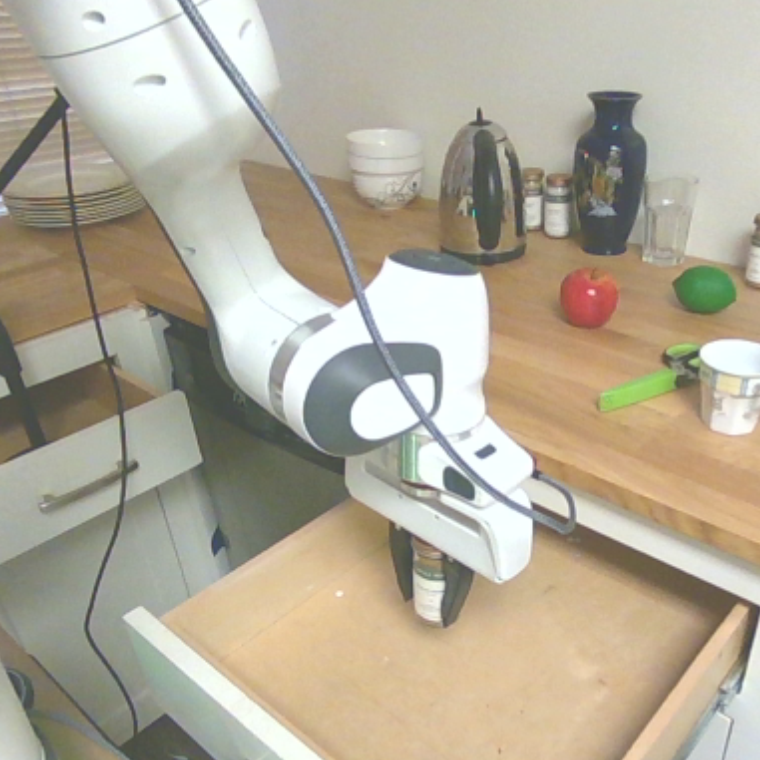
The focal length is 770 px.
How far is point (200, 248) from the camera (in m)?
0.527
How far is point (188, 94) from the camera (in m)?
0.371
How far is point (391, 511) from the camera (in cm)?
70.5
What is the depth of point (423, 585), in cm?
76.0
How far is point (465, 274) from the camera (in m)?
0.560
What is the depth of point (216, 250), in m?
0.535
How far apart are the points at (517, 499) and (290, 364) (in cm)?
21.2
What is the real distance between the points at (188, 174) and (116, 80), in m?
0.061
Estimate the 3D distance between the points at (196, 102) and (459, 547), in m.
0.400
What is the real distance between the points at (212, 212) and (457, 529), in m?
0.309
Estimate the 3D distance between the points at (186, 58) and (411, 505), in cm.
40.5
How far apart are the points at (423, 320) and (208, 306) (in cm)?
16.4
